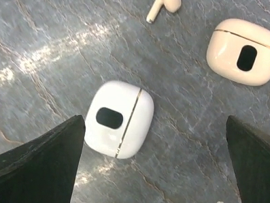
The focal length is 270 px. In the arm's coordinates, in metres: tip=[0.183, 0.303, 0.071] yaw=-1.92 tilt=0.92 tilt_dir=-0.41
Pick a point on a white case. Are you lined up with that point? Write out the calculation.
White case: at (119, 118)
Spot straight below the gripper: (151, 118)
Gap right in the image ≈ -0.022 m
Gap up in the image ≈ 0.000 m
Image right, in the arm's axes = (cos(yaw), sin(yaw)) = (cos(-1.92), sin(-1.92)) = (-0.342, -0.940)
Image up, in the arm's axes = (-sin(yaw), cos(yaw)) = (0.940, -0.342)
Move = gap right × image right + gap up × image up = -0.022 × (-0.342, -0.940) + 0.000 × (0.940, -0.342) = (0.008, 0.021) m
Goal = tip + move = (0.183, 0.303) + (0.008, 0.021) = (0.191, 0.324) m
Distance to move = √(0.008² + 0.021²) = 0.022 m
Lined up (within 0.02 m)? 0.022 ≥ 0.02, so no
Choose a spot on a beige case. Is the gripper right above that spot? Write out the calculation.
Beige case: at (243, 51)
Spot straight below the gripper: (151, 118)
Gap right in the image ≈ 0.067 m
Gap up in the image ≈ 0.048 m
Image right, in the arm's axes = (cos(yaw), sin(yaw)) = (cos(-1.92), sin(-1.92)) = (-0.342, -0.940)
Image up, in the arm's axes = (-sin(yaw), cos(yaw)) = (0.940, -0.342)
Move = gap right × image right + gap up × image up = 0.067 × (-0.342, -0.940) + 0.048 × (0.940, -0.342) = (0.022, -0.079) m
Goal = tip + move = (0.183, 0.303) + (0.022, -0.079) = (0.205, 0.224) m
Distance to move = √(0.022² + (-0.079)²) = 0.082 m
Lined up (within 0.02 m)? 0.082 ≥ 0.02, so no
